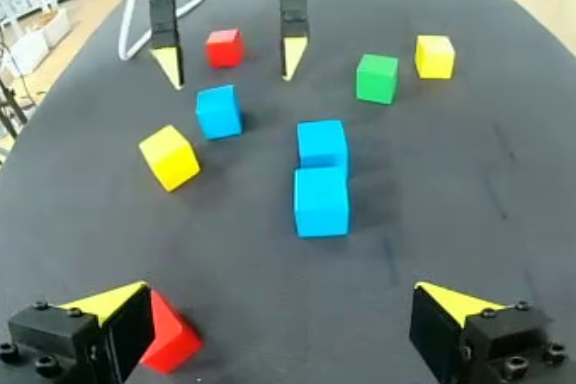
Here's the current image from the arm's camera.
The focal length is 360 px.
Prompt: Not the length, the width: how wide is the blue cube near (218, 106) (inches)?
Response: Approx. 1.3 in.

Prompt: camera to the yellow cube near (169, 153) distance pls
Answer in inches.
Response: Approx. 9.4 in.

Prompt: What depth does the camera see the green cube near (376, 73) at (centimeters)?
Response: Approx. 28.0 cm.

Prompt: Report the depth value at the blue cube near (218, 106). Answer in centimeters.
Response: Approx. 27.0 cm.

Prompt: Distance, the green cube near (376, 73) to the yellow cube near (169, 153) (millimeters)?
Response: Approx. 171 mm.

